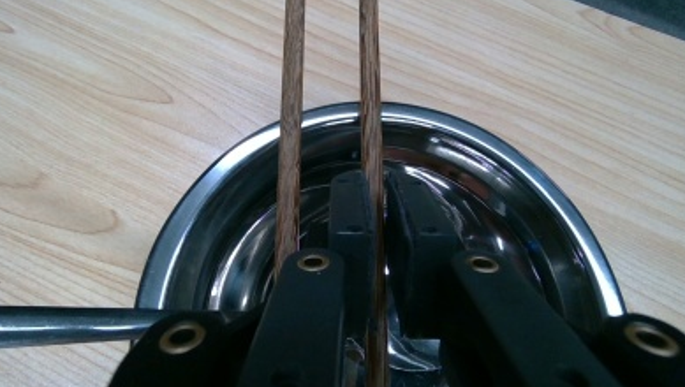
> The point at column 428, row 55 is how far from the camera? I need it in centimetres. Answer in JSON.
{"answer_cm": 21.1}
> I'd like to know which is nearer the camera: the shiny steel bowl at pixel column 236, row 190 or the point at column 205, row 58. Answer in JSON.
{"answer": "shiny steel bowl at pixel column 236, row 190"}
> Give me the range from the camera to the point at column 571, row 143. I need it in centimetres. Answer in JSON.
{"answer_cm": 19.3}
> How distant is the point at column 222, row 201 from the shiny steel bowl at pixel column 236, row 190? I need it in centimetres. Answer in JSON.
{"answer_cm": 0.6}
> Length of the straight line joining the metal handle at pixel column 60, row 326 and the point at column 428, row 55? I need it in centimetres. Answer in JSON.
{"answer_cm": 19.8}
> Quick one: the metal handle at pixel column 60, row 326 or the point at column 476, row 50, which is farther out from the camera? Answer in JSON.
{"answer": "point at column 476, row 50"}
